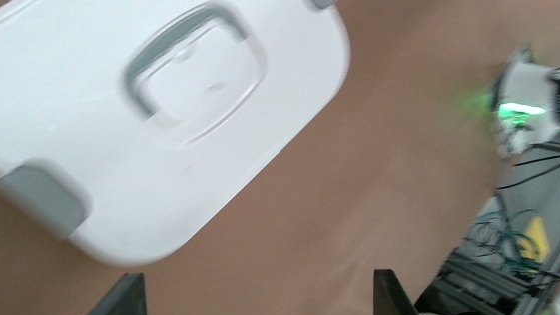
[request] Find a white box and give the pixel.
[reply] (153, 88)
